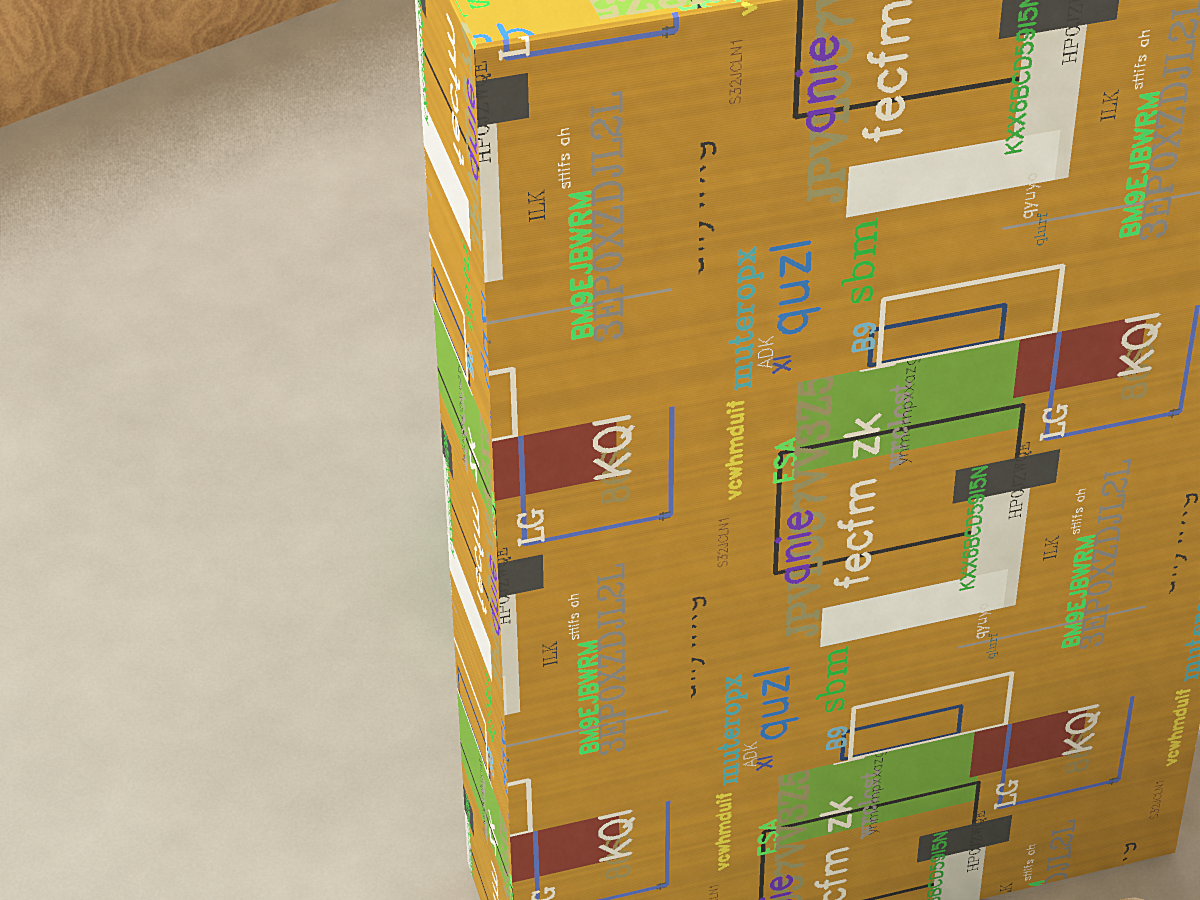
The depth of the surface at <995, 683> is 28.0 inches.
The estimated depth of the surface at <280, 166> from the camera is 41.9 inches.
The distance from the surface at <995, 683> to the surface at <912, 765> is 1.3 inches.
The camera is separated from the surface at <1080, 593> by 27.6 inches.
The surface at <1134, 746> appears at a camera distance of 29.4 inches.
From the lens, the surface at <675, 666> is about 26.5 inches away.
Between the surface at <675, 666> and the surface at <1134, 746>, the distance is 6.0 inches.
